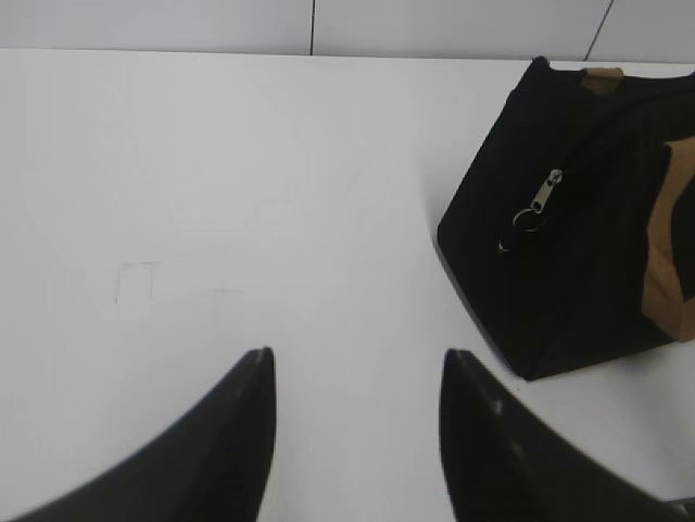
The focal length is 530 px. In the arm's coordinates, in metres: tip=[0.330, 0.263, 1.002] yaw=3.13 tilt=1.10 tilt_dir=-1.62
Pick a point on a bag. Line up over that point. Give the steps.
Bag: at (576, 251)
Where the gripper would land: below the picture
Offset right in the picture ≈ 0.137 m
Offset up in the picture ≈ 0.154 m
Picture right, in the arm's axes = (cos(yaw), sin(yaw)) = (cos(3.13), sin(3.13)) = (-1.000, 0.012)
Picture up, in the arm's axes = (-sin(yaw), cos(yaw)) = (-0.012, -1.000)
Move = offset right × picture right + offset up × picture up = 0.137 × (-1.000, 0.012) + 0.154 × (-0.012, -1.000) = (-0.139, -0.152) m
New position = tip + move = (0.330, 0.263) + (-0.139, -0.152) = (0.191, 0.111) m
Distance to move = √((-0.139)² + (-0.152)²) = 0.206 m
Lined up to begin with (within 0.02 m)? 0.206 ≥ 0.02, so no
